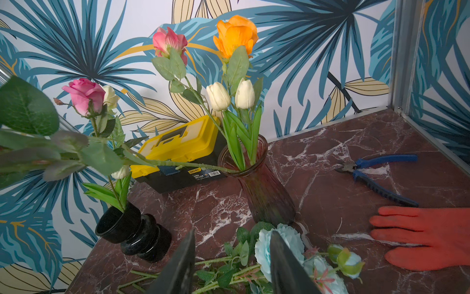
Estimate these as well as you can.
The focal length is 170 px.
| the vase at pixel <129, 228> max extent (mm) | 201 |
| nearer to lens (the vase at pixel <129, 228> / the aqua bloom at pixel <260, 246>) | aqua bloom |
